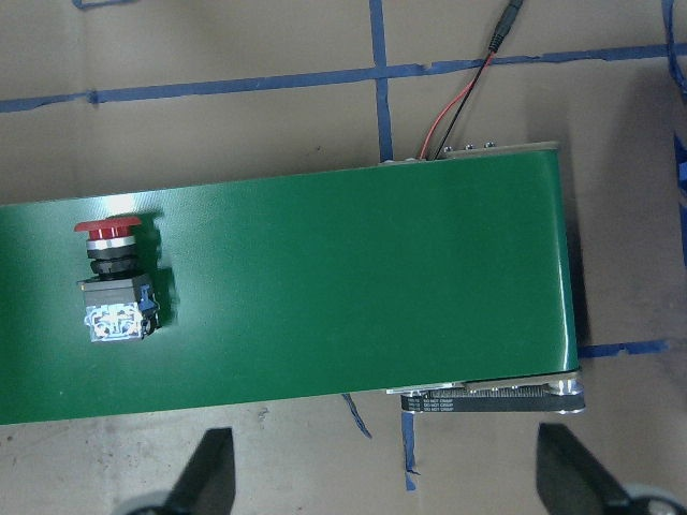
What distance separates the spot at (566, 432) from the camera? Around 136 millimeters.
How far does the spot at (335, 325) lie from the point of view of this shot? 337 millimeters.
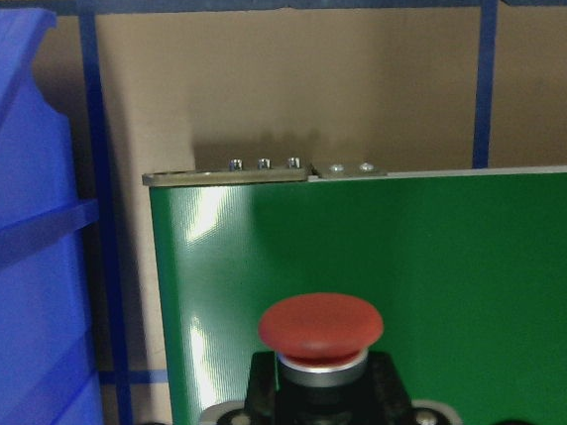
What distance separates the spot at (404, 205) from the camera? Around 242 millimeters.
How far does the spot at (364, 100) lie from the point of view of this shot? 291 millimeters.
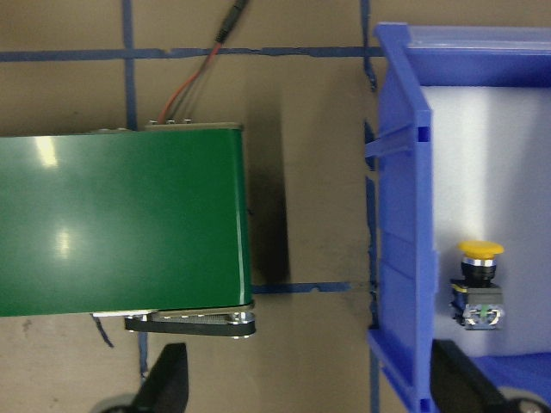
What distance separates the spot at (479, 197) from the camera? Around 380 millimeters.
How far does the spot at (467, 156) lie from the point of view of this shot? 377 millimeters.
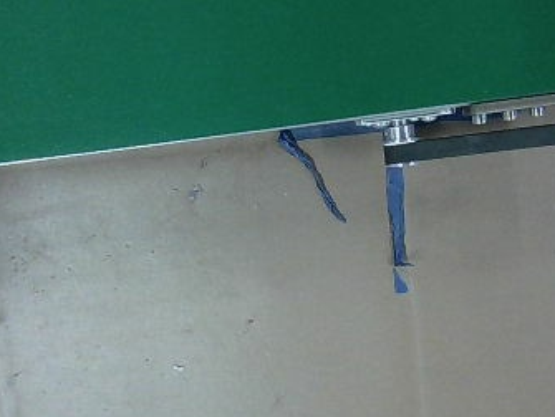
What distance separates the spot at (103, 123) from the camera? Around 385 millimeters.
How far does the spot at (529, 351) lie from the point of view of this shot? 450 millimeters.
